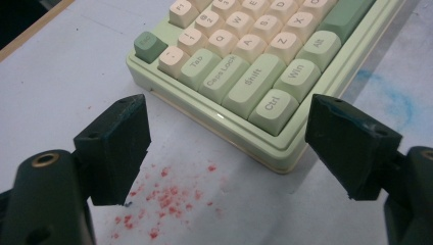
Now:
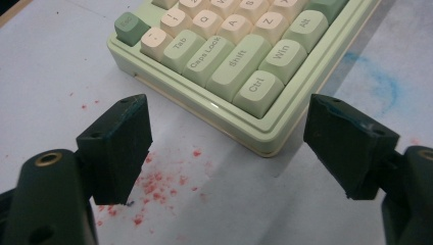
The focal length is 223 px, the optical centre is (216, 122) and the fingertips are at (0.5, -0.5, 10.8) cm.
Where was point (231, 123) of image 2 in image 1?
[247, 140]
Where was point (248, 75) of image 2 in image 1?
[264, 93]
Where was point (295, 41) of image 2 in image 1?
[309, 60]
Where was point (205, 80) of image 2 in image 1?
[222, 97]
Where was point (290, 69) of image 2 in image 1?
[305, 88]
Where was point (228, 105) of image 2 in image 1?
[243, 122]
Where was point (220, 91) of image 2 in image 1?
[236, 108]
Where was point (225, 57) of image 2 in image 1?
[240, 76]
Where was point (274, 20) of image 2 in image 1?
[288, 40]
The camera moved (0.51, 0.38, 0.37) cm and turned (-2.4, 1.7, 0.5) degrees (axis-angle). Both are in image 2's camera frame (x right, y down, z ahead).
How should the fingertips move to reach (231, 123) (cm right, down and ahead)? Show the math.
Same point in image 1: (247, 140)
Lens distortion: small
With the camera's turn undone = (247, 140) rotated by (2.4, -1.7, -0.5) degrees = (240, 130)
Disparity in x = 240 - 231 = 9 px, too small to triangulate
Depth by eye ≈ 11.4 cm
Right of the camera = (x - centre x) × depth / focal length = (231 - 216) × 11.4 / 223 = 0.8 cm
Down from the camera = (y - centre y) × depth / focal length = (123 - 122) × 11.4 / 223 = 0.1 cm
Offset = (right, down, depth) - fingertips = (0.8, 0.1, 11.4) - (0.5, -0.5, 10.8) = (0.3, 0.6, 0.6) cm
Between the fingers? yes
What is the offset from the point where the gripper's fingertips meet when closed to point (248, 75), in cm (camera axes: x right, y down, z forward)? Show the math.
Same point in image 1: (264, 93)
Lens distortion: small
With the camera's turn undone = (264, 93) rotated by (2.4, -1.7, -0.5) degrees = (257, 83)
Disparity in x = 257 - 248 = 9 px, too small to triangulate
Depth by eye ≈ 11.8 cm
Right of the camera = (x - centre x) × depth / focal length = (248 - 216) × 11.8 / 223 = 1.7 cm
Down from the camera = (y - centre y) × depth / focal length = (75 - 122) × 11.8 / 223 = -2.5 cm
Offset = (right, down, depth) - fingertips = (1.7, -2.5, 11.8) - (0.5, -0.5, 10.8) = (1.2, -2.0, 1.0) cm
Between the fingers? no
